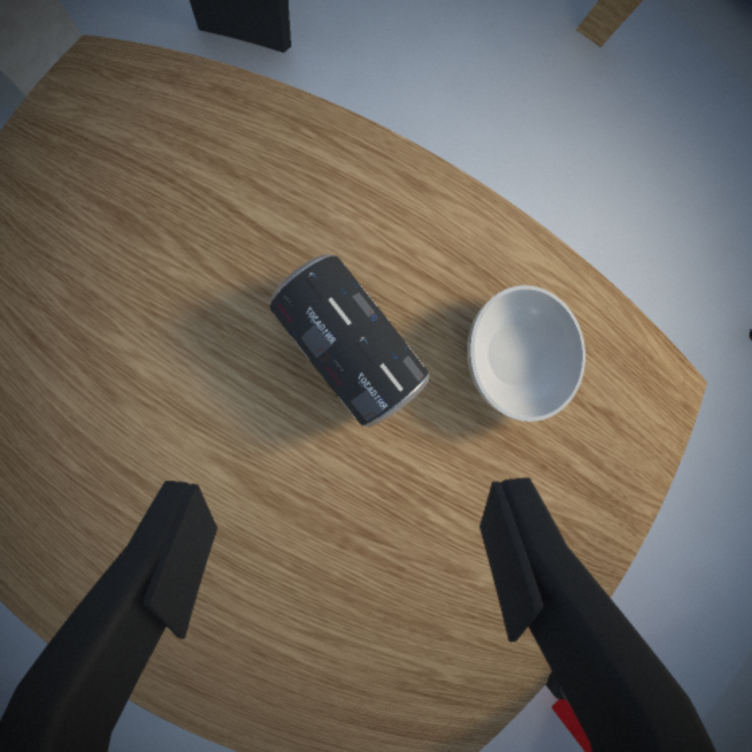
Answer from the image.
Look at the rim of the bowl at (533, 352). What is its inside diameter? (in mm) 110
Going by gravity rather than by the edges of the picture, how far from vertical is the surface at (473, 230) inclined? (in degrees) 90
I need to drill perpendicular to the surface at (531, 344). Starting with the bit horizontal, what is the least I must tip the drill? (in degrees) 88
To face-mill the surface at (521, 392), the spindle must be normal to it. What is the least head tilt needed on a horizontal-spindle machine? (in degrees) 62
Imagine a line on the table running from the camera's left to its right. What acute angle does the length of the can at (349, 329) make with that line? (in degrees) 52
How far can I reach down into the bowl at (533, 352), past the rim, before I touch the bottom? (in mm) 33
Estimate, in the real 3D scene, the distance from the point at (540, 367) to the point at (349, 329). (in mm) 194
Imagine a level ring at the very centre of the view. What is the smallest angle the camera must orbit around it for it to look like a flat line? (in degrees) 83
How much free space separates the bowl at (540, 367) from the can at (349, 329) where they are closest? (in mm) 36
